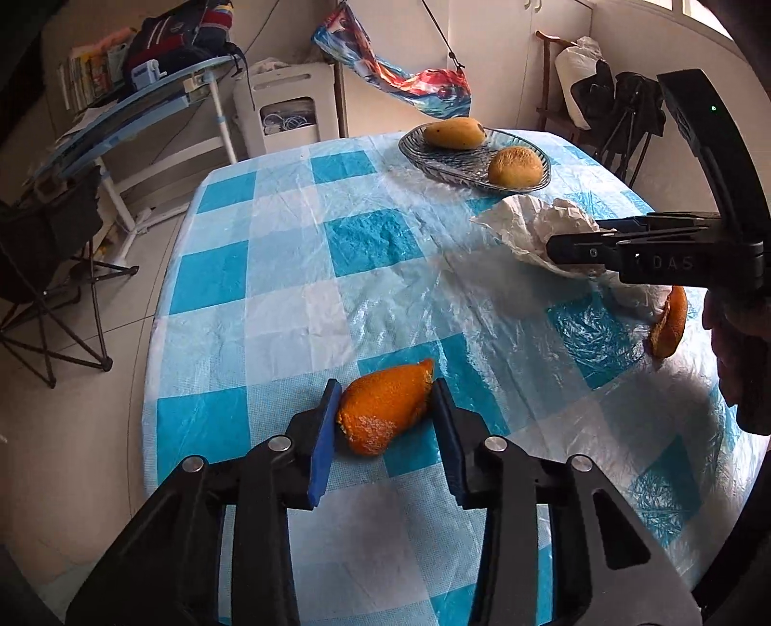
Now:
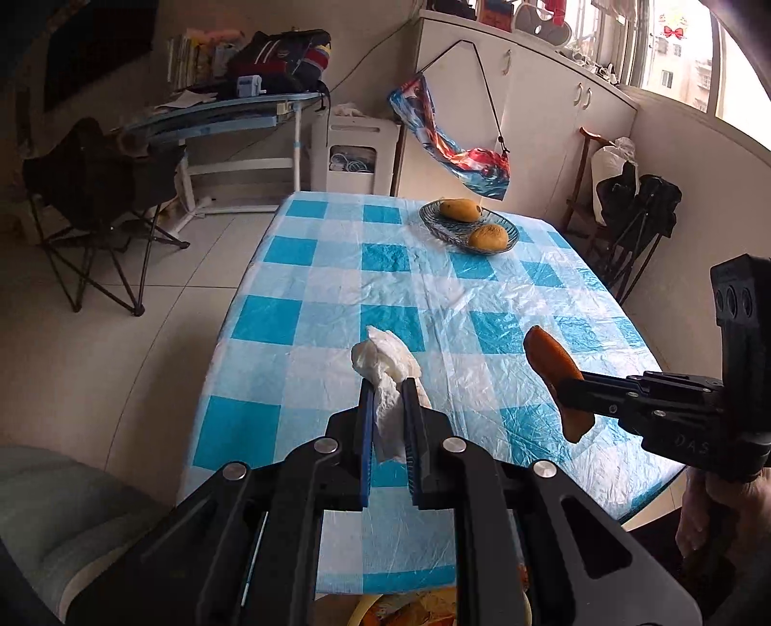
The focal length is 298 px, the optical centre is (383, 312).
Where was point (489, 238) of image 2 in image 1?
[520, 168]
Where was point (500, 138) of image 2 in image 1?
[451, 54]
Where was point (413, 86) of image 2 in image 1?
[338, 18]
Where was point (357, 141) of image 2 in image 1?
[288, 94]
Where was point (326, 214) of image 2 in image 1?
[257, 189]
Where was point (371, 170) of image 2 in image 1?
[313, 121]
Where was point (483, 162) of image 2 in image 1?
[437, 83]
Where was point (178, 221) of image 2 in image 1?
[122, 246]
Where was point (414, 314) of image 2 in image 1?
[461, 344]
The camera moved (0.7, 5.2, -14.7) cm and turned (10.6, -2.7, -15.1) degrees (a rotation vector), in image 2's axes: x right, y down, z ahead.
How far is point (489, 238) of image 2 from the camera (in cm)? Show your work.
Same point in image 1: (520, 168)
Lens distortion: too large to triangulate
Estimated depth ≈ 35.9 cm
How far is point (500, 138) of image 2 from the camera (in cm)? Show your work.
Same point in image 1: (451, 54)
Lens distortion: too large to triangulate
Estimated depth ≈ 104.1 cm
